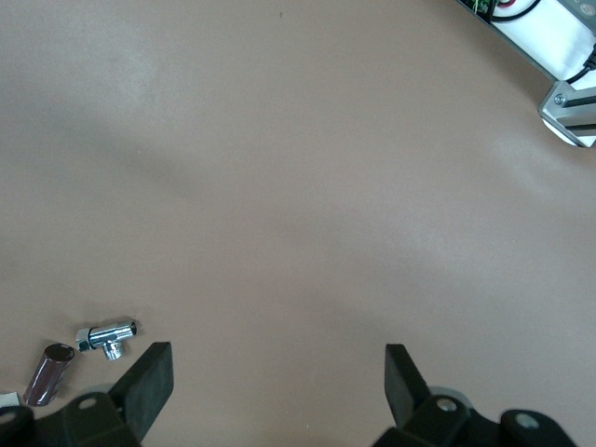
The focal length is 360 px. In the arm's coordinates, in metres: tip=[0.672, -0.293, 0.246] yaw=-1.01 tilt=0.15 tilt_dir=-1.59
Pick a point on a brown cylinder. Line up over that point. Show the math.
Brown cylinder: at (48, 372)
Where the gripper would land: (264, 246)
Offset right in the picture ≈ -0.235 m
Offset up in the picture ≈ -0.123 m
Picture right, in the arm's axes = (cos(yaw), sin(yaw)) = (cos(-1.01), sin(-1.01)) = (0.532, -0.847)
Picture up, in the arm's axes = (-sin(yaw), cos(yaw)) = (0.847, 0.532)
Move = offset right * picture right + offset up * picture up = -0.235 * (0.532, -0.847) + (-0.123) * (0.847, 0.532) = (-0.229, 0.134) m
Goal = tip + move = (0.672, -0.293) + (-0.229, 0.134) = (0.443, -0.159) m
Length of the move = sqrt((-0.229)^2 + 0.134^2) = 0.265 m
Already lined up (within 0.02 m)? 0.265 >= 0.02, so no
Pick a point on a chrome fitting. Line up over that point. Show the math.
Chrome fitting: at (107, 336)
Where the gripper would land: (264, 246)
Offset right in the picture ≈ -0.174 m
Offset up in the picture ≈ -0.088 m
Picture right, in the arm's axes = (cos(yaw), sin(yaw)) = (cos(-1.01), sin(-1.01)) = (0.532, -0.847)
Picture up, in the arm's axes = (-sin(yaw), cos(yaw)) = (0.847, 0.532)
Move = offset right * picture right + offset up * picture up = -0.174 * (0.532, -0.847) + (-0.088) * (0.847, 0.532) = (-0.167, 0.101) m
Goal = tip + move = (0.672, -0.293) + (-0.167, 0.101) = (0.505, -0.192) m
Length of the move = sqrt((-0.167)^2 + 0.101^2) = 0.195 m
Already lined up (within 0.02 m)? 0.195 >= 0.02, so no
